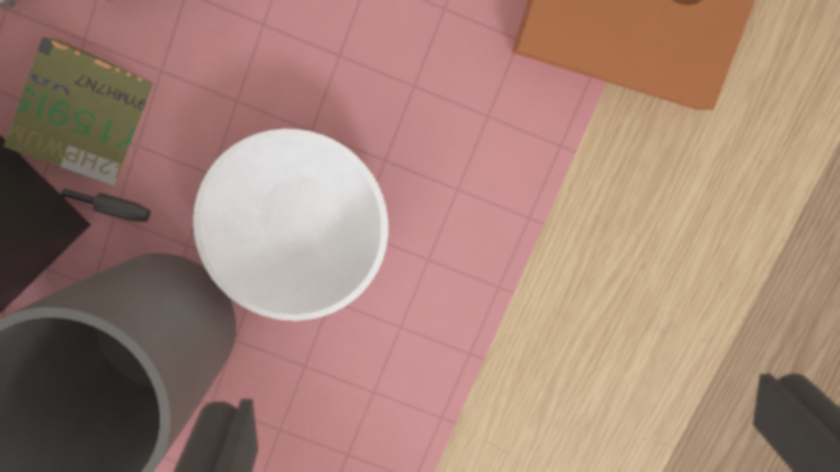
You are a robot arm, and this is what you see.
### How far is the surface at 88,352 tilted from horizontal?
88°

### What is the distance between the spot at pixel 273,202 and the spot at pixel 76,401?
13.1 cm

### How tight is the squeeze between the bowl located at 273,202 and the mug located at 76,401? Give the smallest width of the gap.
1.0 cm

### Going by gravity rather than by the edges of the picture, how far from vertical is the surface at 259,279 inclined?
40°

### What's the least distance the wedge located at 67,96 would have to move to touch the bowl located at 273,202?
5.3 cm

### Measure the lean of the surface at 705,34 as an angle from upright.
90°

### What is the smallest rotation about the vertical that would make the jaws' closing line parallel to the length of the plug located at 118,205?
18°

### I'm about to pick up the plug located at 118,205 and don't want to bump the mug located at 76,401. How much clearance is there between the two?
1.7 cm

